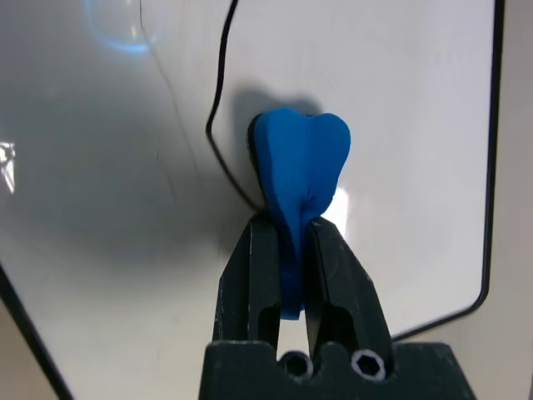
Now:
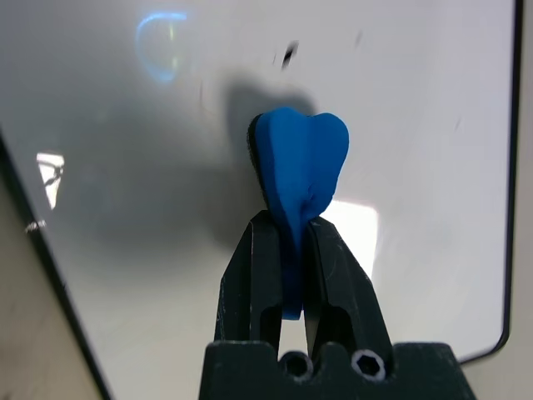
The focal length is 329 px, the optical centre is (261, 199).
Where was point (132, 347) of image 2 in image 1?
[73, 321]
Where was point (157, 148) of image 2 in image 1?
[86, 100]
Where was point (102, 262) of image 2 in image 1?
[31, 228]
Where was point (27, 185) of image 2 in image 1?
out of view
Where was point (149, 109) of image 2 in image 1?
[72, 55]
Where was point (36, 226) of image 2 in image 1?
out of view
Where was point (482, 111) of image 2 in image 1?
[447, 63]
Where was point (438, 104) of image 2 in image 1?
[399, 54]
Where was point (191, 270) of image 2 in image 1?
[133, 237]
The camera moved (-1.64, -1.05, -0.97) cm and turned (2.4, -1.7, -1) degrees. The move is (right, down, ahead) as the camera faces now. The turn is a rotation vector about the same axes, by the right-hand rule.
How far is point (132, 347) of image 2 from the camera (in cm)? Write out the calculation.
In image 1: (73, 321)
Lens distortion: small
Without the rotation = (73, 321) rotated by (-2.4, 1.7, 1) degrees = (81, 332)
Parallax in x = 81 − 132 = -51 px
Pixels from centre = 81 − 261 = -180 px
Depth = (focal length × move right − pixels from centre × move ahead) ÷ parallax = (329 × (-1.64) − (-180) × (-0.97)) ÷ (-51) = (-539.56 − 174.6) ÷ (-51) = -714.16 ÷ (-51) = 14.0 cm
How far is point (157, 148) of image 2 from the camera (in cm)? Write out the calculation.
In image 1: (86, 100)
Lens distortion: small
Without the rotation = (86, 100) rotated by (-2.4, 1.7, 1) degrees = (102, 113)
Parallax in x = 102 − 157 = -55 px
Pixels from centre = 102 − 261 = -159 px
Depth = (focal length × move right − pixels from centre × move ahead) ÷ parallax = (329 × (-1.64) − (-159) × (-0.97)) ÷ (-55) = (-539.56 − 154.23) ÷ (-55) = -693.79 ÷ (-55) = 12.6 cm
